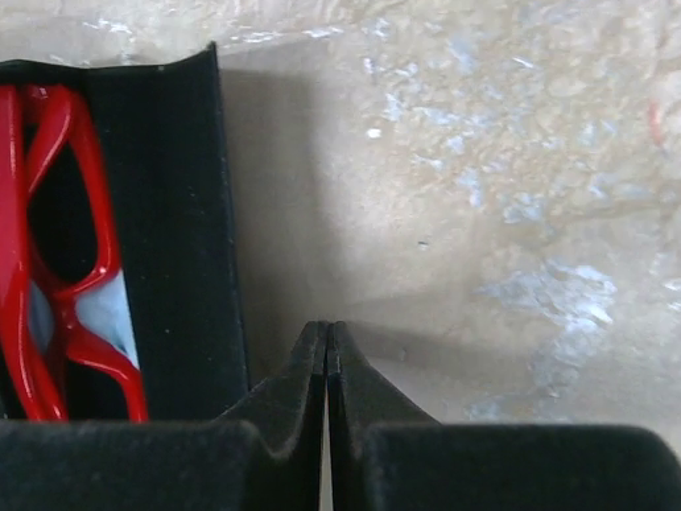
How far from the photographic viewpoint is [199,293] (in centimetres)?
15.3

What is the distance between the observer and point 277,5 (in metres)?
0.13

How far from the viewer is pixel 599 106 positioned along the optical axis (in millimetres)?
119

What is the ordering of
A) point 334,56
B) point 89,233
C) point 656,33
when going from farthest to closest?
point 89,233 → point 334,56 → point 656,33

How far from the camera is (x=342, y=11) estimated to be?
13.0cm

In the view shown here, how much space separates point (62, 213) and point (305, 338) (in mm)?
88

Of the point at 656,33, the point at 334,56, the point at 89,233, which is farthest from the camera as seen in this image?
the point at 89,233

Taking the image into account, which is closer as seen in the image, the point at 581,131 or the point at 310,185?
the point at 581,131

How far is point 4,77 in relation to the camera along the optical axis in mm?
134

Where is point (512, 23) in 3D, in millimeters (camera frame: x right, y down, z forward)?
(39, -53, 120)

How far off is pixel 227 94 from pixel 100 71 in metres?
0.04

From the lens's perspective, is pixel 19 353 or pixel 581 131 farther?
pixel 19 353

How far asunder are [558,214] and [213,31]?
102mm

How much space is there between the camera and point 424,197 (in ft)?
0.44

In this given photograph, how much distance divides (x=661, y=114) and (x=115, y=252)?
0.488 ft

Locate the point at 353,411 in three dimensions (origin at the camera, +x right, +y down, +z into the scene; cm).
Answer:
(0.2, 2.5, 8.2)

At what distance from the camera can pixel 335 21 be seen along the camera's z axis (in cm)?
13.1

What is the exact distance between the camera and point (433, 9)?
0.406 feet

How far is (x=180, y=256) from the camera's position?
153mm

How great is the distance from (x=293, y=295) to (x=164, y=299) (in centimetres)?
4.1

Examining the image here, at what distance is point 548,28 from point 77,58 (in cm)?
13.0

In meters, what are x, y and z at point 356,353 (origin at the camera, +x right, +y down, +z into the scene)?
(0.004, 0.022, 0.114)

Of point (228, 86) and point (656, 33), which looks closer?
point (656, 33)
